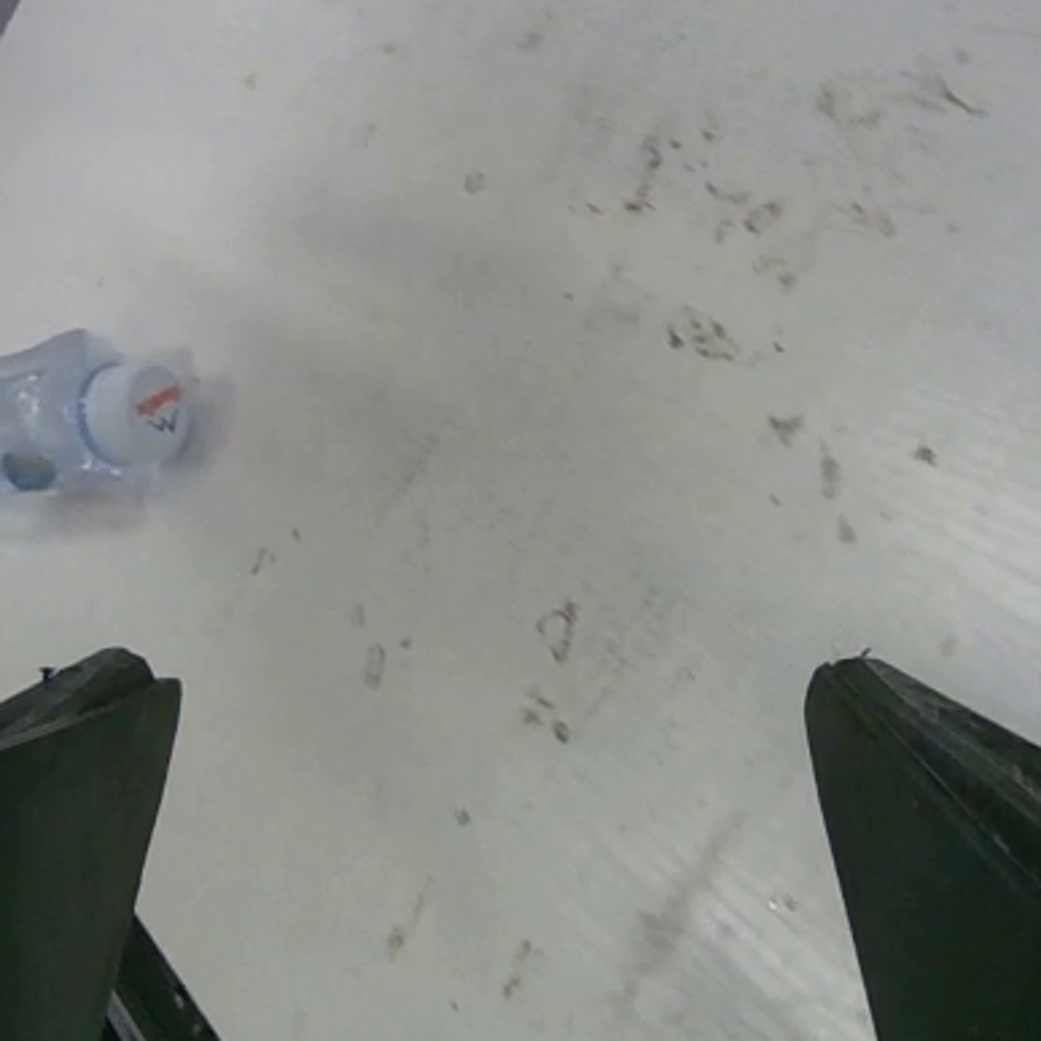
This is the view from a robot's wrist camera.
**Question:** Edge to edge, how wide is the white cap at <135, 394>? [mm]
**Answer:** approx. 33 mm

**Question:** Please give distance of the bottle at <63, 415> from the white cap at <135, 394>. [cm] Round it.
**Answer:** approx. 3 cm

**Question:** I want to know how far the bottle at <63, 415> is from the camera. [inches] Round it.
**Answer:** approx. 15 in

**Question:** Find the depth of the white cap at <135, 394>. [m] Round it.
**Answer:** approx. 0.37 m

